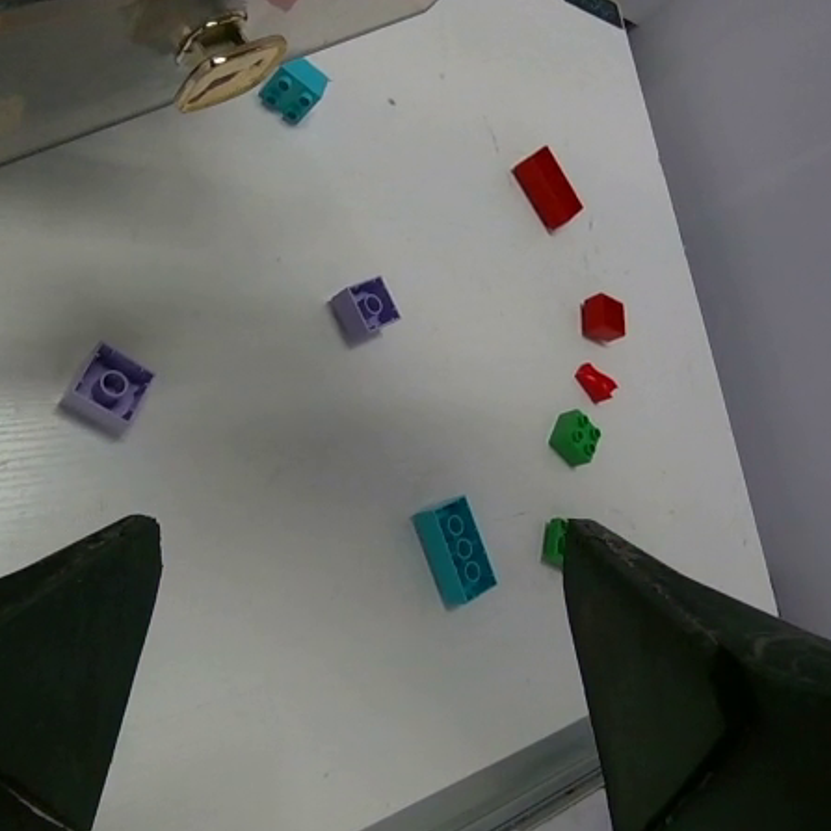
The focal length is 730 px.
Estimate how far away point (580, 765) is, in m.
0.526
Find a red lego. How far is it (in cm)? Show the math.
Position in the image: (540, 175)
Edge pixels: (529, 157), (566, 219)
Size in pixels = √((566 − 529)² + (219 − 157)²) = 72 px
Actual size ≈ 6.1 cm
Distance = focal length × actual size / size in pixels = 730 × 6.1 / 72 = 61.8 cm
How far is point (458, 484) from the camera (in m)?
0.510
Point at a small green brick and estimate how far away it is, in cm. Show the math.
Position in the image: (573, 439)
Edge pixels: (557, 420), (591, 455)
Size in pixels = √((591 − 557)² + (455 − 420)²) = 49 px
Actual size ≈ 3.8 cm
Distance = focal length × actual size / size in pixels = 730 × 3.8 / 49 = 56.6 cm
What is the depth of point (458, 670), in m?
0.475
